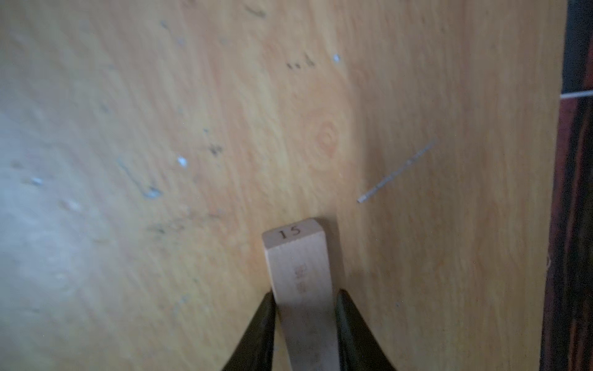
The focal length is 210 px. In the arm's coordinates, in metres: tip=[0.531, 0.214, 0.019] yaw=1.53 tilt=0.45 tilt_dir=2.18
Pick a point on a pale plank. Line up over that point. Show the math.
Pale plank: at (296, 256)
Going straight down, the gripper lands at: (299, 302)
Offset right in the image ≈ -0.004 m
Offset up in the image ≈ 0.026 m
Image right, in the arm's axes = (cos(yaw), sin(yaw)) = (cos(1.53), sin(1.53)) = (0.041, 0.999)
Image up, in the arm's axes = (-sin(yaw), cos(yaw)) = (-0.999, 0.041)
Move = offset right × image right + offset up × image up = -0.004 × (0.041, 0.999) + 0.026 × (-0.999, 0.041) = (-0.026, -0.003) m
New position = tip + move = (0.531, 0.214) + (-0.026, -0.003) = (0.505, 0.211) m
Distance to move = √((-0.026)² + (-0.003)²) = 0.026 m
Already lined up (within 0.02 m)? 0.026 ≥ 0.02, so no
